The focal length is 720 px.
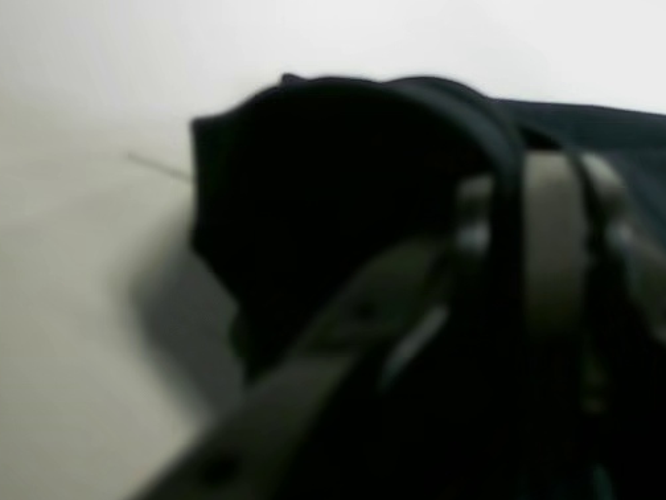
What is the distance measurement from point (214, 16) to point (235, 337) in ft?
0.224

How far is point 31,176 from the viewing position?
156 millimetres

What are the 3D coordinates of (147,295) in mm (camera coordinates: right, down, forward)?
(-35, 9, 158)

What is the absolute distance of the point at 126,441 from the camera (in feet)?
0.503

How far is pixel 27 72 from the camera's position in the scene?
0.513 feet

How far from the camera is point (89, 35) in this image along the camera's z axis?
0.159 m

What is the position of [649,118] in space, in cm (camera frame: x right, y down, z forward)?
(8.4, -3.6, 18.0)

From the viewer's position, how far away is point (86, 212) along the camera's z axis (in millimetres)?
157

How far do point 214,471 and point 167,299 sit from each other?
91 millimetres

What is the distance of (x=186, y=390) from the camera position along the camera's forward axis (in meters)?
0.156

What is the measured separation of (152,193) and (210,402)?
44mm

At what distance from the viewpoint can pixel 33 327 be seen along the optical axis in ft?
0.502

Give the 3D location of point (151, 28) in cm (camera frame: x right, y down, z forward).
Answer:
(-3.5, -4.5, 16.2)

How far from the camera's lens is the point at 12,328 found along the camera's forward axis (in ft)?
0.500

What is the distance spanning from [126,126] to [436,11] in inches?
2.93

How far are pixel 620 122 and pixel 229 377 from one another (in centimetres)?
11.4

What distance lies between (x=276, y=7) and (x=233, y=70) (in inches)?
0.70

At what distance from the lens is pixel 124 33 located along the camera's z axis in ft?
0.527
